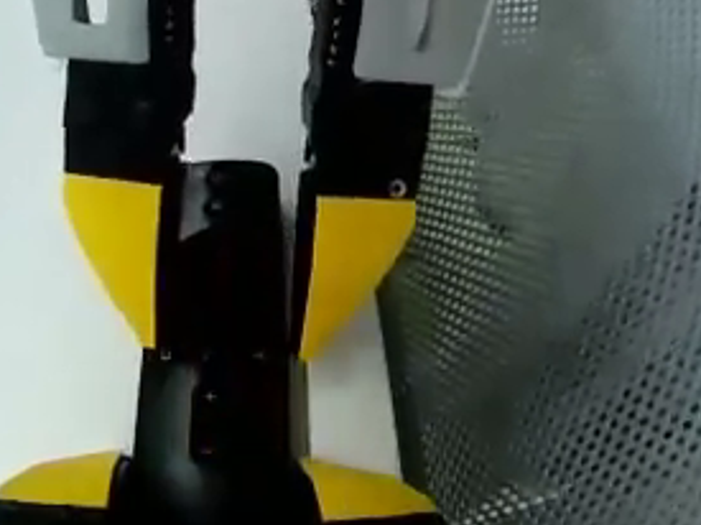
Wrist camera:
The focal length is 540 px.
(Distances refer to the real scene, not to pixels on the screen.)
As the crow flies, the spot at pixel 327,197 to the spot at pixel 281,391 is 5.0 centimeters.
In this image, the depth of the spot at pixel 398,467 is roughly 13.9 centimeters.
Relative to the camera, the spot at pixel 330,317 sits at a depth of 11.8 centimeters.
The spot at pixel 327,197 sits 10.3 centimeters from the camera.
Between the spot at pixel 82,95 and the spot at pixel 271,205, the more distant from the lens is the spot at pixel 271,205.
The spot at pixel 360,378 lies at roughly 15.1 centimeters from the camera.
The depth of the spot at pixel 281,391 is 12.5 centimeters.
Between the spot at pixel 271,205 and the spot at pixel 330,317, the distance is 5.3 centimeters.
